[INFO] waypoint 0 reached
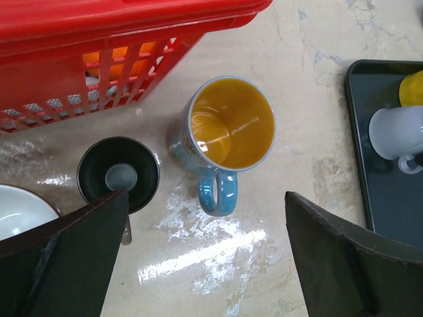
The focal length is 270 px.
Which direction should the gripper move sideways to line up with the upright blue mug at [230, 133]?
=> right
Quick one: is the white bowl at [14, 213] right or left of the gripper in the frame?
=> left
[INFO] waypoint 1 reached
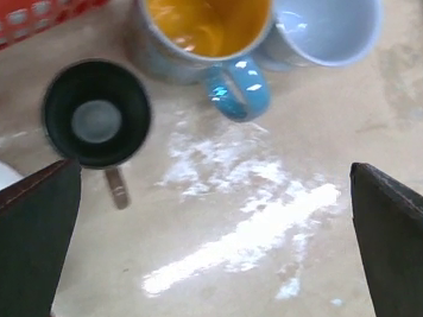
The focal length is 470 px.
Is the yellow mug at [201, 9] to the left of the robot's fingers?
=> yes
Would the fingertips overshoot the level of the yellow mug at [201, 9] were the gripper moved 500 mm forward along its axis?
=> yes
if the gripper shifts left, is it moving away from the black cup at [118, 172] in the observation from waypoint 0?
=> no
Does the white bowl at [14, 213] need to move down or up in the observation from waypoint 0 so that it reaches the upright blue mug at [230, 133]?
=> up
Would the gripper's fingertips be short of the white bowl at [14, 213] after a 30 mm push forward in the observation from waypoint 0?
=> yes
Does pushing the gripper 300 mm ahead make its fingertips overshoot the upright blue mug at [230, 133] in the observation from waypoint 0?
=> yes
